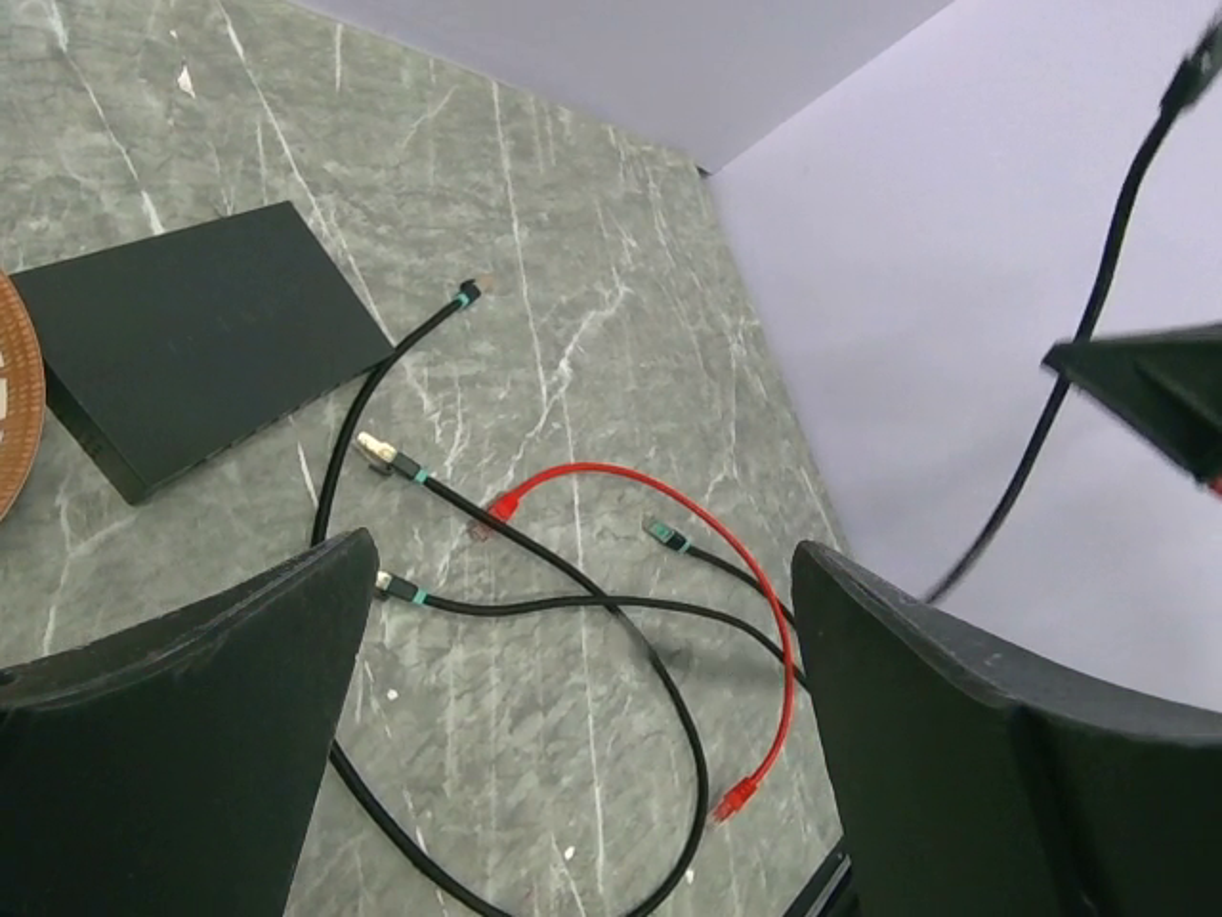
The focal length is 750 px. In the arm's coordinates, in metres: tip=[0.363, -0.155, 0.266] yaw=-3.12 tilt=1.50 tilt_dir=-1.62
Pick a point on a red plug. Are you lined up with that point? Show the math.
Red plug: pixel (736, 801)
Where the gripper would land if lowered straight down: (162, 746)
Error right in the picture ≈ 0.358 m
Error up in the picture ≈ 0.024 m, ignoring height (the point only appears below the landing spot because of the viewpoint)
Picture right, in the arm's axes = (cos(yaw), sin(yaw)) = (cos(-3.12), sin(-3.12)) = (-1.000, -0.022)
Picture up, in the arm's axes = (-sin(yaw), cos(yaw)) = (0.022, -1.000)
Move = error right × picture right + error up × picture up = 0.358 × (-1.000, -0.022) + 0.024 × (0.022, -1.000) = (-0.357, -0.032) m
Goal = tip + move = (0.363, -0.155) + (-0.357, -0.032) = (0.006, -0.187) m
Distance to move = √((-0.357)² + (-0.032)²) = 0.358 m
Lined up (within 0.02 m)? 0.358 ≥ 0.02, so no
